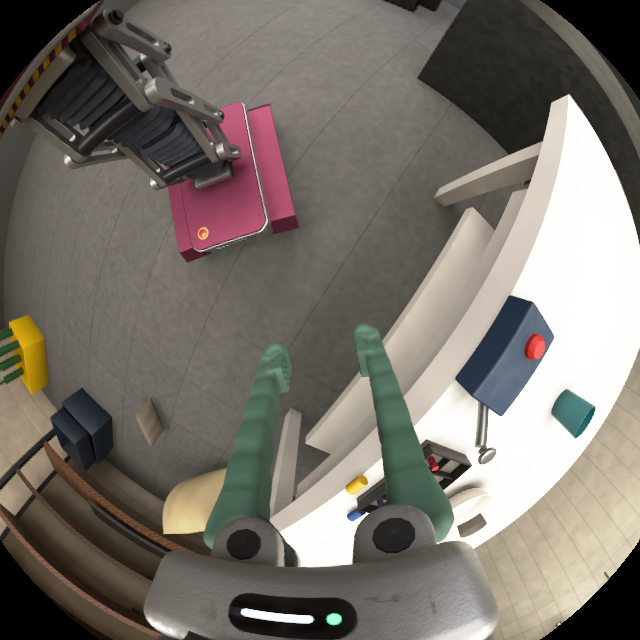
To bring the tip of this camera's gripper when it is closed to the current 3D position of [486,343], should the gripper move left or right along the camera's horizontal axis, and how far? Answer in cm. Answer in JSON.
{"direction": "right", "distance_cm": 21.2}

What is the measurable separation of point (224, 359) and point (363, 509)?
1.067m

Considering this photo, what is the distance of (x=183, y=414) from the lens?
1308 millimetres

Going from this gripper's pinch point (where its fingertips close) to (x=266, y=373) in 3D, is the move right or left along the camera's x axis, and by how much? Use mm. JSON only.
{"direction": "left", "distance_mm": 33}

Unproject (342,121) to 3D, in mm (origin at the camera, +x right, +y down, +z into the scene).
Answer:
(112, -985, 865)

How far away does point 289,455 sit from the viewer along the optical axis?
93.6 centimetres

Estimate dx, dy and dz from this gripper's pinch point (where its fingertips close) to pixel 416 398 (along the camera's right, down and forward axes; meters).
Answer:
(0.148, 0.099, 0.156)

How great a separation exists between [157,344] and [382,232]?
1.401 metres

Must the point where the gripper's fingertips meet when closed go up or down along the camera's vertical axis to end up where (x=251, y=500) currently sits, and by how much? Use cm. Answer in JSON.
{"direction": "down", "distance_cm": 3.0}

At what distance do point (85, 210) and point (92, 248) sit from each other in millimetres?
321

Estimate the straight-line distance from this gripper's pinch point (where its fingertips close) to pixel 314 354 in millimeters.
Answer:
1022

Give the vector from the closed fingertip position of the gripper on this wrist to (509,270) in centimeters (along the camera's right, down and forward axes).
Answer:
(27.9, -9.5, 8.9)

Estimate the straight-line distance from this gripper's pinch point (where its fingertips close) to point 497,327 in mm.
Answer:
236

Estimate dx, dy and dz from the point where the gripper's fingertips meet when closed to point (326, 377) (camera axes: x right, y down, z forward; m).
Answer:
(0.033, 0.283, 1.045)

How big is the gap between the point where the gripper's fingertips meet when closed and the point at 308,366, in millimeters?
1053

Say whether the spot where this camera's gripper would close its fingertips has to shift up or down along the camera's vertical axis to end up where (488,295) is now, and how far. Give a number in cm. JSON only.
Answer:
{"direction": "up", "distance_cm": 5.9}

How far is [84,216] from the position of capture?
36.75 inches

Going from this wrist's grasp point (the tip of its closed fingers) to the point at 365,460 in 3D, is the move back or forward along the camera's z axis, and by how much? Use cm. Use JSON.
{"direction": "forward", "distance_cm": 16.9}

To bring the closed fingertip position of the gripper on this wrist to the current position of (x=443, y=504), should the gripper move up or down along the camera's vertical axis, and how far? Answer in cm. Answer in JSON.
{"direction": "down", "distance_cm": 2.2}

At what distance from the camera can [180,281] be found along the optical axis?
1.078 m
